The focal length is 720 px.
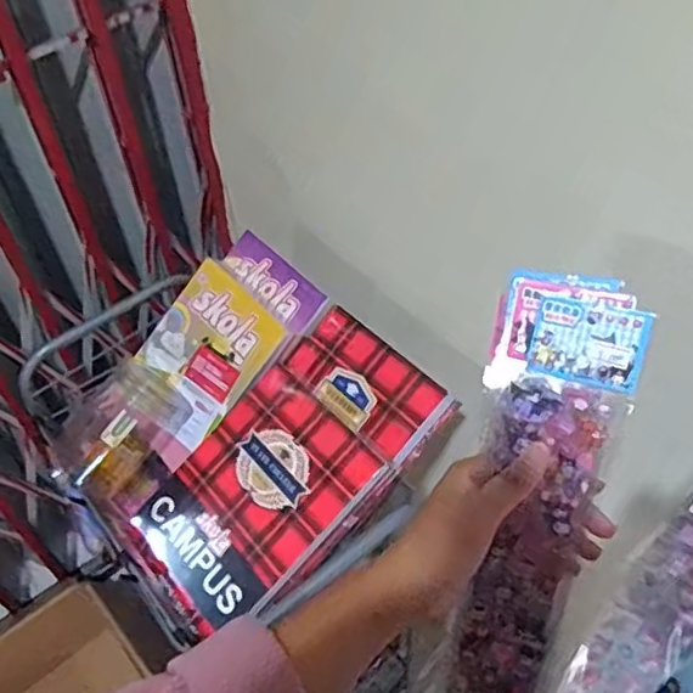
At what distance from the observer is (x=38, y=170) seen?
3.250 ft

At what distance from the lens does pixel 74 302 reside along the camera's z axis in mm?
1123

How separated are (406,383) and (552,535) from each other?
342 millimetres

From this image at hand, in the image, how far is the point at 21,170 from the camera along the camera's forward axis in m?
0.983

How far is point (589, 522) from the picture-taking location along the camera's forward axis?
425mm

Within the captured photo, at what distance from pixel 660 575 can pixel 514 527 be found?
87mm

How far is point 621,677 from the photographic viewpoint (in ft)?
1.561

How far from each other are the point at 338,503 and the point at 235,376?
206mm

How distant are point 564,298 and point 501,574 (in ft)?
0.580

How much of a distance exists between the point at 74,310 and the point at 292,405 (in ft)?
1.708

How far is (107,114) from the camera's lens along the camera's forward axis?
0.976 metres

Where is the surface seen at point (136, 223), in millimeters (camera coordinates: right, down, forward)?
(-320, -188, 1099)

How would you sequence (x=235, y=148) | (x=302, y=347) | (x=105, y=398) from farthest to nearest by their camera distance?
1. (x=235, y=148)
2. (x=105, y=398)
3. (x=302, y=347)

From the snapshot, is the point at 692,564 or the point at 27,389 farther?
the point at 27,389

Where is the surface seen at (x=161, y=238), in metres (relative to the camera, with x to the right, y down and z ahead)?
(-0.290, -0.168, 1.127)

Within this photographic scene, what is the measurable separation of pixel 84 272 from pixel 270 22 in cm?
46.4

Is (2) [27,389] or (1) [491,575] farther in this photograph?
(2) [27,389]

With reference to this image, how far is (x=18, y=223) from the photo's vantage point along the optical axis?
3.374ft

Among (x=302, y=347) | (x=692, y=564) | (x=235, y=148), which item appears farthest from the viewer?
(x=235, y=148)

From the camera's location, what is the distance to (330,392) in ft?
2.622

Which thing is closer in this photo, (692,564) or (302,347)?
(692,564)

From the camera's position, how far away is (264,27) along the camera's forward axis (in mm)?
990

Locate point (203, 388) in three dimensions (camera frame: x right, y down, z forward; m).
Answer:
(-0.167, 0.049, 0.841)
